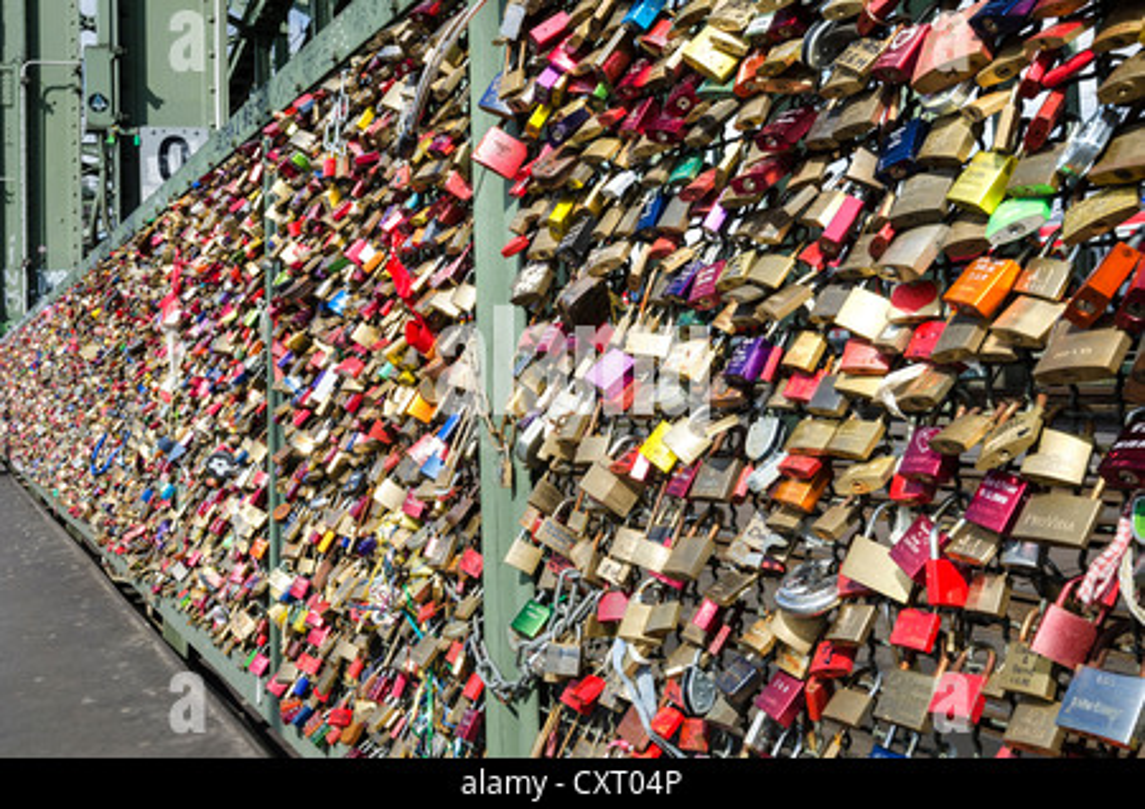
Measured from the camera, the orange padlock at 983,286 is eighty-five centimetres away.
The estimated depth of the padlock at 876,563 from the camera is ninety-two centimetres.
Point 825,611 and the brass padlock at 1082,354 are twenty-five centimetres apart.
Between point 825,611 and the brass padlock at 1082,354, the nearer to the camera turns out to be the brass padlock at 1082,354.
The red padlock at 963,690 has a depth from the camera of eighty-seven centimetres.
